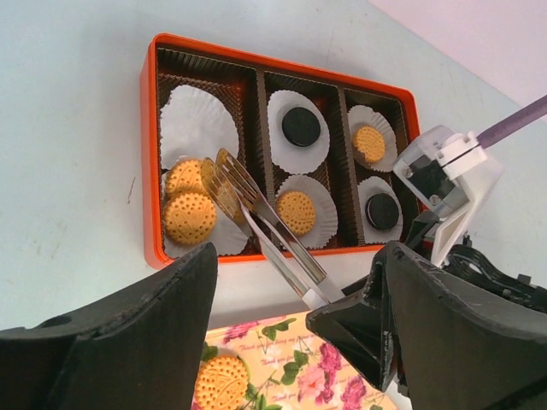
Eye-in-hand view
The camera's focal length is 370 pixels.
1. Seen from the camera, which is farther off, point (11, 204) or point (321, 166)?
The farther one is point (321, 166).
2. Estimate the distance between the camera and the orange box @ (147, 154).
Estimated at 13.4 in.
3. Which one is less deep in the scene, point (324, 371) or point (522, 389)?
Going with point (522, 389).
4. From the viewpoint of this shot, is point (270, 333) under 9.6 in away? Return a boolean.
false
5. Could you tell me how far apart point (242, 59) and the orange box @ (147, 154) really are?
Roughly 5.3 in in a straight line.
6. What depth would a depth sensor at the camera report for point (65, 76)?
Roughly 13.5 in from the viewpoint.
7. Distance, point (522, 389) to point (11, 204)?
That's roughly 13.8 in.
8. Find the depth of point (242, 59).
That's 14.7 in.
